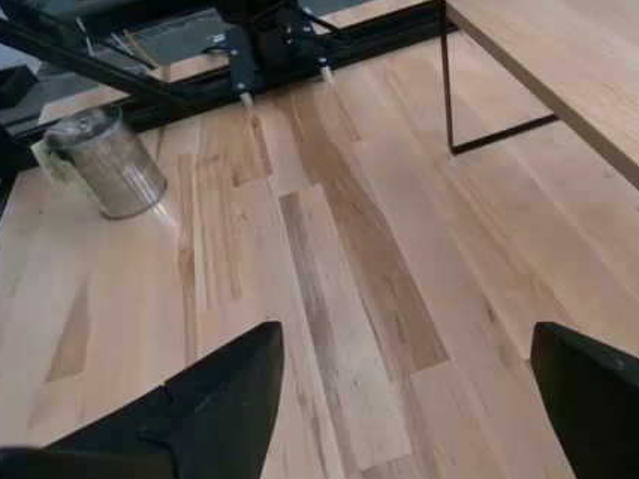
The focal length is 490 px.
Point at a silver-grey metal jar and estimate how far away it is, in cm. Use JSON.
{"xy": [90, 138], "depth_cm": 46.6}
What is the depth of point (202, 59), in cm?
74.7
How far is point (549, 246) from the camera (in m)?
0.38
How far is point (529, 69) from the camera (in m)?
0.28
